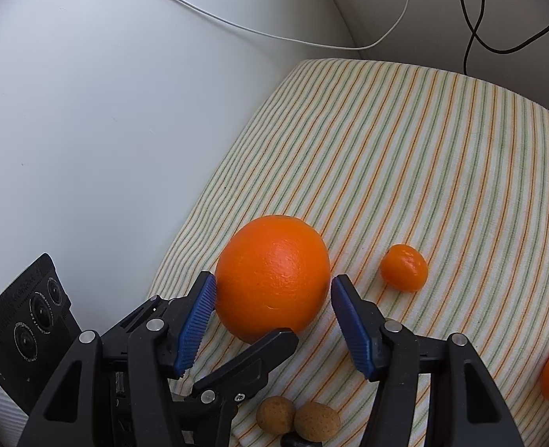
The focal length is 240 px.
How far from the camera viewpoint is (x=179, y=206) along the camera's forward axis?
21.6 centimetres

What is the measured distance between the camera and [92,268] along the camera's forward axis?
0.557 feet

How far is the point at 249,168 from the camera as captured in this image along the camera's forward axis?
0.716 ft

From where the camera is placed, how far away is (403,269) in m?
0.110

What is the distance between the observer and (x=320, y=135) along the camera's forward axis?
0.186m

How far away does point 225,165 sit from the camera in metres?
0.234

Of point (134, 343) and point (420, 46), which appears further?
point (420, 46)

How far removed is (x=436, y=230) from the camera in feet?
0.386

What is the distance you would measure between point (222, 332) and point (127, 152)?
158 mm

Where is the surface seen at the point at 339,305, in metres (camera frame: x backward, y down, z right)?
(-0.101, 0.036, 0.029)

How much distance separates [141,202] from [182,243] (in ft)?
0.209

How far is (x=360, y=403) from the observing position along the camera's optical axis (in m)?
0.104

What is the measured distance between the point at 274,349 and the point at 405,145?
5.86 inches

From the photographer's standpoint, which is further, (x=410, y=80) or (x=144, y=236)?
(x=144, y=236)

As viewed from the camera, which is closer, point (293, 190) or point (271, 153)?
point (293, 190)

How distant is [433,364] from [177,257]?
230 millimetres

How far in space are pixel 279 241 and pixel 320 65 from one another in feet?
0.703

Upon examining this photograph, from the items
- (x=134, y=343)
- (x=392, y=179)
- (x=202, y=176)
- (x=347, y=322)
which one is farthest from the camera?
(x=202, y=176)

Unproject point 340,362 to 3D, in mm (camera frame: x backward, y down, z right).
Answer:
(-121, 80, 38)

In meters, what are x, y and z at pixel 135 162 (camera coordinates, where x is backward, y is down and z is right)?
(-0.169, -0.049, -0.113)

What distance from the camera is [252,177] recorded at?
21.2 centimetres

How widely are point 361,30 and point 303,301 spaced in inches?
14.82

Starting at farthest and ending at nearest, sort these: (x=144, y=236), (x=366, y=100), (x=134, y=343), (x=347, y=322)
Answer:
(x=144, y=236)
(x=366, y=100)
(x=347, y=322)
(x=134, y=343)
